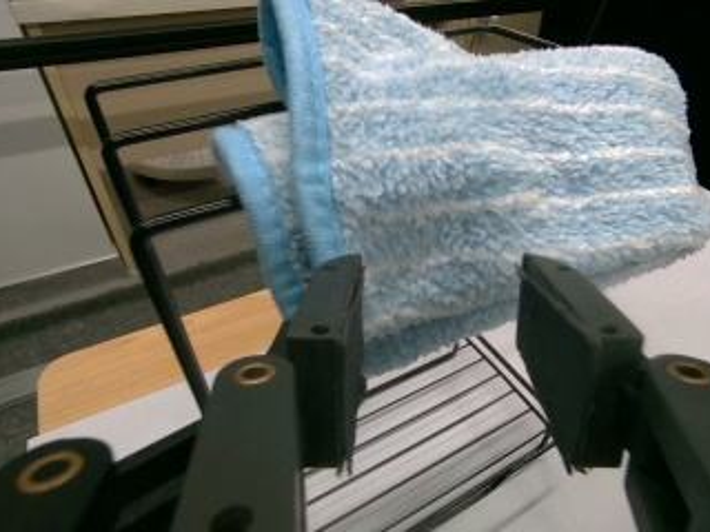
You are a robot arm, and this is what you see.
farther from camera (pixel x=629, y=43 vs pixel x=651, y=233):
Pixel x=629, y=43.
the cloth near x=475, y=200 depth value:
5 inches.
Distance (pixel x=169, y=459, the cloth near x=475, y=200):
4 inches.
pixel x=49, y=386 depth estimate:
17 inches.
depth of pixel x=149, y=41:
34 inches.
